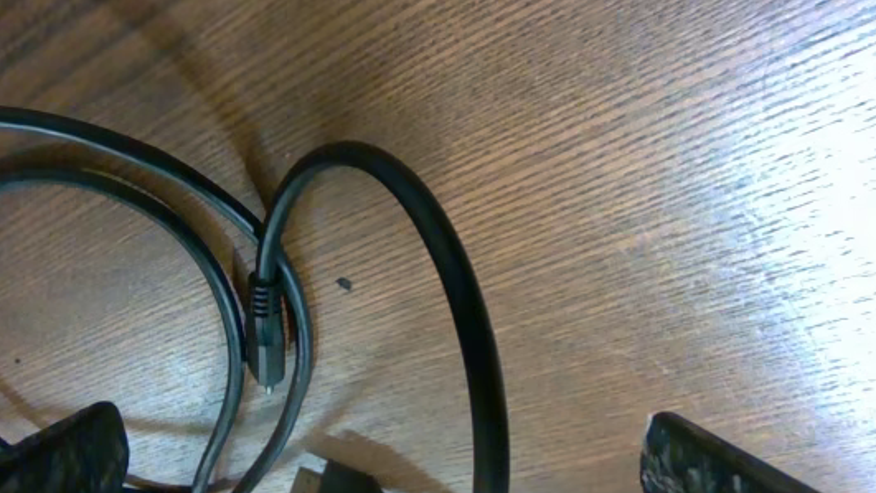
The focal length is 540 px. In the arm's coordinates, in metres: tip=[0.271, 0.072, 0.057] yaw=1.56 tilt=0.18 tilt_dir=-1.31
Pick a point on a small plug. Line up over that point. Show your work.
Small plug: pixel (266, 338)
Going straight down, the gripper lands at: (428, 254)
Offset right in the image ≈ -0.050 m
Offset up in the image ≈ -0.032 m
Image right, in the arm's axes = (cos(yaw), sin(yaw)) = (cos(1.56), sin(1.56)) = (0.011, 1.000)
Image up, in the arm's axes = (-sin(yaw), cos(yaw)) = (-1.000, 0.011)
Move = offset right · image right + offset up · image up = -0.050 · (0.011, 1.000) + (-0.032) · (-1.000, 0.011) = (0.031, -0.050) m
Goal = tip + move = (0.271, 0.072) + (0.031, -0.050) = (0.302, 0.022) m
Length of the move = √(0.031² + (-0.050)²) = 0.059 m
Lined up before moving (within 0.02 m)? 0.059 ≥ 0.02, so no
